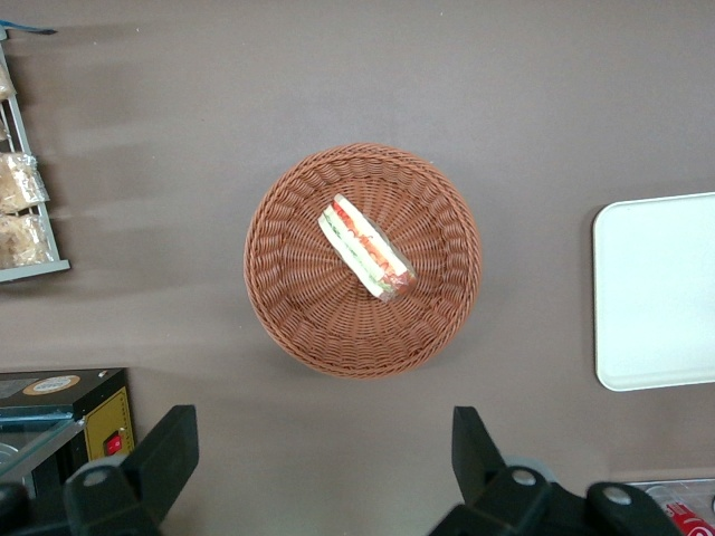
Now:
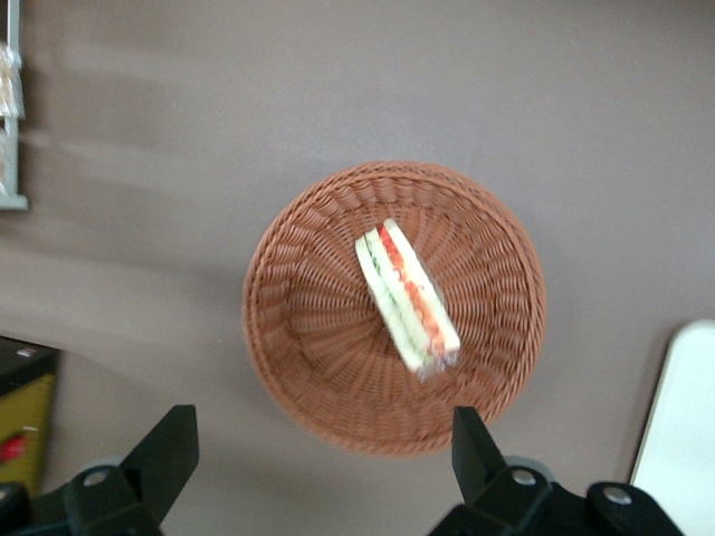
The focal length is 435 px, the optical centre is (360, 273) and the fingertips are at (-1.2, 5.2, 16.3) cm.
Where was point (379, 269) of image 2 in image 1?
[338, 234]
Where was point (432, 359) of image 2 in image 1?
[389, 285]
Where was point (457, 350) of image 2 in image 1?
[408, 275]
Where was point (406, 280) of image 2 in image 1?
[359, 235]
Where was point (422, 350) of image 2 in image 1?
[380, 281]
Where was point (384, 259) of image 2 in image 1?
[341, 225]
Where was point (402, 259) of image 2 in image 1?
[353, 221]
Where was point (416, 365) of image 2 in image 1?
[379, 293]
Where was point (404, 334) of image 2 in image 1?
[366, 274]
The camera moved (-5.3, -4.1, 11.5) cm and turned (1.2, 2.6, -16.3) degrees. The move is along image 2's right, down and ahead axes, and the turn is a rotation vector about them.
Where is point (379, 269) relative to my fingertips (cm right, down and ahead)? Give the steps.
Same point in image 1: (338, 234)
Lens distortion: small
Corrected for the turn = (338, 234) rotated by (-1.2, -2.6, 16.3) degrees = (329, 236)
Parallax in x = 329 - 379 = -50 px
Pixels from centre = 329 - 360 = -31 px
Depth = (focal length · move right - pixels from centre · move ahead) / parallax = (435 · (-5.3) - (-31) · 11.5) / (-50) = (-2305.5 - (-356.5)) / (-50) = -1949 / (-50) = 39.0 cm
Right of the camera = (x - centre x) · depth / focal length = (379 - 360) · 39.0 / 435 = 1.7 cm
Down from the camera = (y - centre y) · depth / focal length = (269 - 273) · 39.0 / 435 = -0.4 cm
Offset = (right, down, depth) - fingertips = (1.7, -0.4, 39.0) - (-1.2, 5.2, 16.3) = (2.9, -5.6, 22.7) cm
Between the fingers? no
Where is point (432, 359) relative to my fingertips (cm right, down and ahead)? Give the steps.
Same point in image 1: (389, 285)
Lens distortion: small
Corrected for the turn = (389, 285) rotated by (-1.2, -2.6, 16.3) degrees = (364, 299)
Parallax in x = 364 - 432 = -68 px
Pixels from centre = 364 - 360 = 4 px
Depth = (focal length · move right - pixels from centre · move ahead) / parallax = (435 · (-5.3) - 4 · 11.5) / (-68) = (-2305.5 - 46) / (-68) = -2351.5 / (-68) = 34.6 cm
Right of the camera = (x - centre x) · depth / focal length = (432 - 360) · 34.6 / 435 = 5.7 cm
Down from the camera = (y - centre y) · depth / focal length = (359 - 273) · 34.6 / 435 = 6.8 cm
Offset = (right, down, depth) - fingertips = (5.7, 6.8, 34.6) - (-1.2, 5.2, 16.3) = (6.9, 1.6, 18.3) cm
Between the fingers? no
